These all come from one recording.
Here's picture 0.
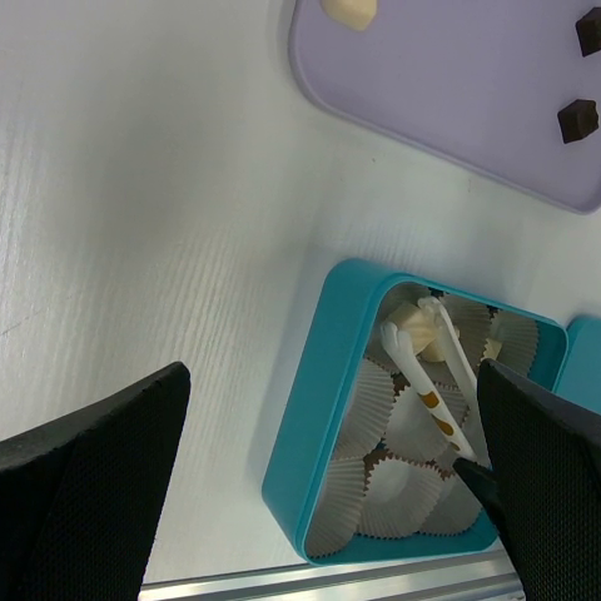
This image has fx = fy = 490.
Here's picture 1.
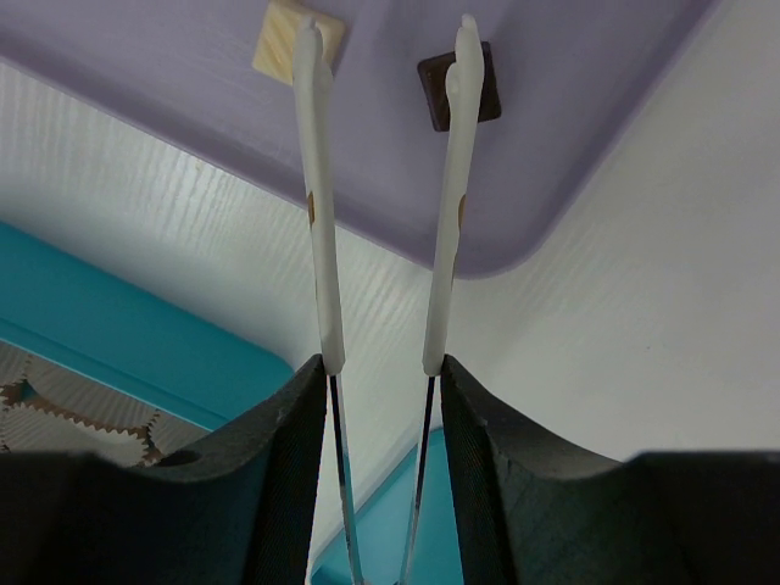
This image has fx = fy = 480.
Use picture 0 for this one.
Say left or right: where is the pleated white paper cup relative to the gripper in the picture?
Right
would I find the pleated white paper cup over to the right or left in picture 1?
Left
